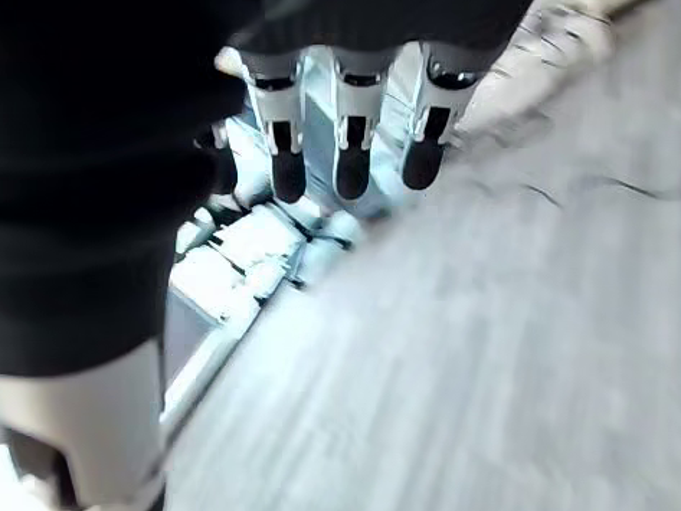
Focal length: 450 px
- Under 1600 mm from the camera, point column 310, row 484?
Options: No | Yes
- Yes
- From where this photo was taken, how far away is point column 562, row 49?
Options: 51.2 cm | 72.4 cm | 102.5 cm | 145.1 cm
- 145.1 cm
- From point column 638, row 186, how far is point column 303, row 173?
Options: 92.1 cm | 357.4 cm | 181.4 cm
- 92.1 cm
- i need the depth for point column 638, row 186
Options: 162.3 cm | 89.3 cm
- 89.3 cm
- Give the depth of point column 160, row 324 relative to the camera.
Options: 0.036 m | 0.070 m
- 0.070 m
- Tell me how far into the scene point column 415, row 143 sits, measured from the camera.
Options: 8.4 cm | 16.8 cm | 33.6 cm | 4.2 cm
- 16.8 cm
